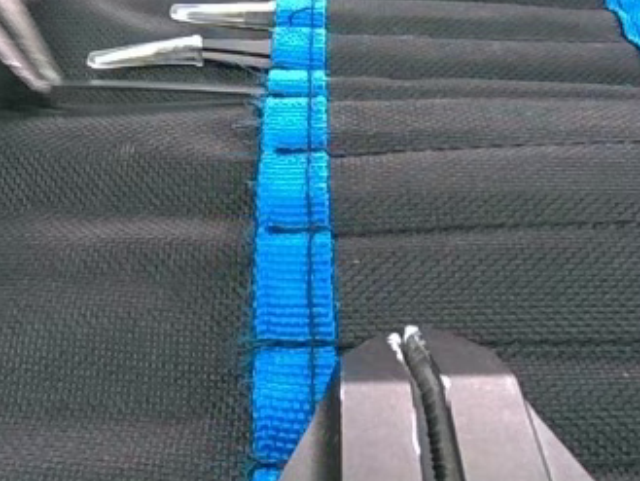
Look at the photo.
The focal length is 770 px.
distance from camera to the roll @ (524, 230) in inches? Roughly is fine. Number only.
5
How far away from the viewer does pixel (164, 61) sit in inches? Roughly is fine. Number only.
7
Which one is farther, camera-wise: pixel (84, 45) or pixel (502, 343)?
pixel (84, 45)
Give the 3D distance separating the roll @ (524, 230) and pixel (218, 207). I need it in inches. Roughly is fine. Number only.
2
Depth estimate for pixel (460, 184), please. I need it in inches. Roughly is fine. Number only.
5
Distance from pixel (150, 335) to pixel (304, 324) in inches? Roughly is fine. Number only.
1
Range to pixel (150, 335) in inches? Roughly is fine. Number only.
5
